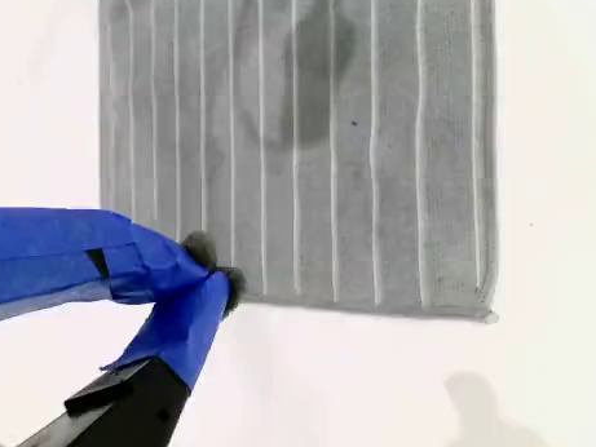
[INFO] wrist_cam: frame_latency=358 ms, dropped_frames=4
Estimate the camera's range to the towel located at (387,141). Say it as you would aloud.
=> Twenty-nine centimetres.
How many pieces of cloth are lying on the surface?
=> There is one piece of cloth.
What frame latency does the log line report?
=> The log line reports a frame latency of 358 ms.
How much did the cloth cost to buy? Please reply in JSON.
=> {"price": null, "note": "The photo does not show what the cloth cost, so I can't tell."}
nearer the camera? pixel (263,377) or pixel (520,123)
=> Pixel (520,123).
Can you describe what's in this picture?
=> A gripper with blue-covered fingers and dark tips is at the edge of a grey cloth with pale stripes, which lies flat on a white surface.
